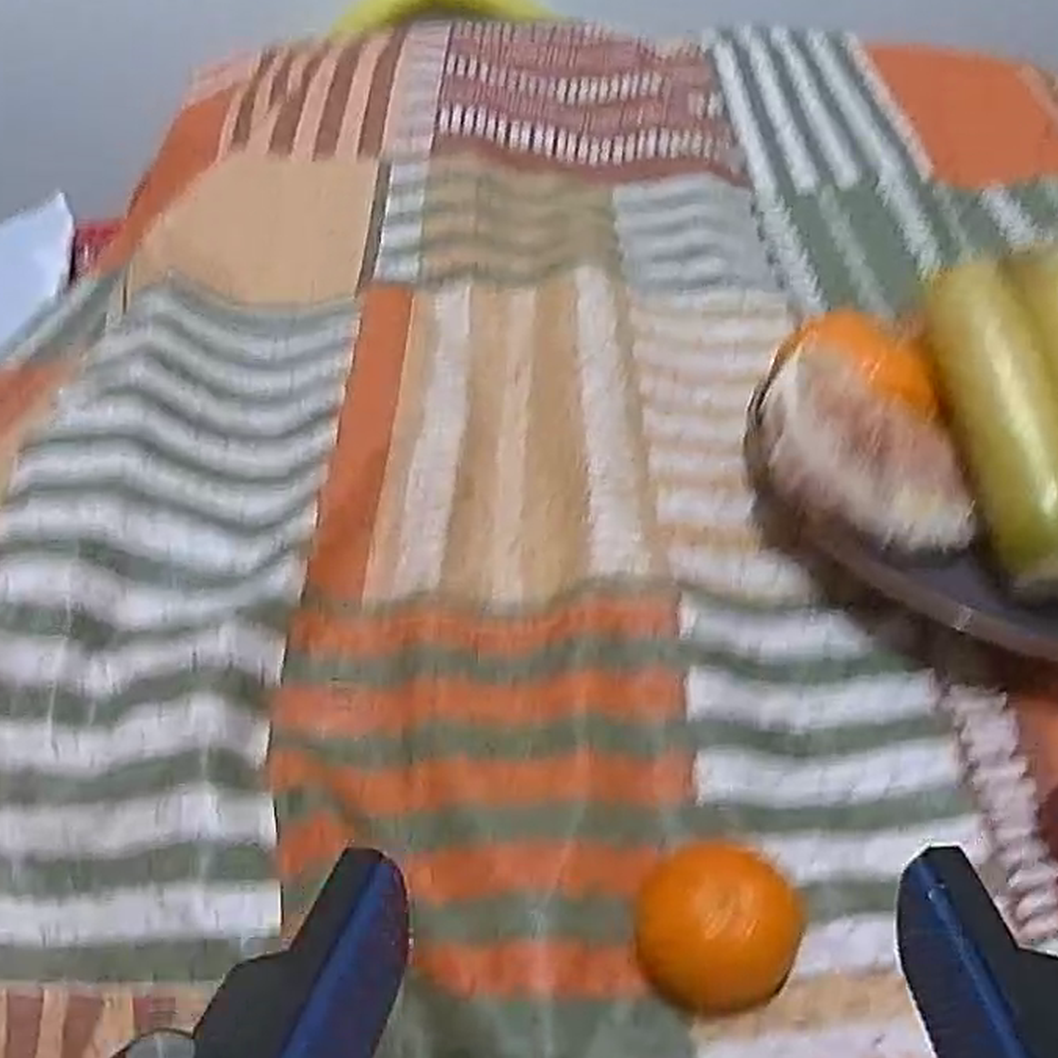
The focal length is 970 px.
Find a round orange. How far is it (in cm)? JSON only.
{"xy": [720, 914], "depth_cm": 19.6}
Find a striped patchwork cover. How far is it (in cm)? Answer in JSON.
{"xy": [355, 519], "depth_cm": 28.4}
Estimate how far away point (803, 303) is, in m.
0.42
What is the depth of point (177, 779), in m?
0.22
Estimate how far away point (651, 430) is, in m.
0.33
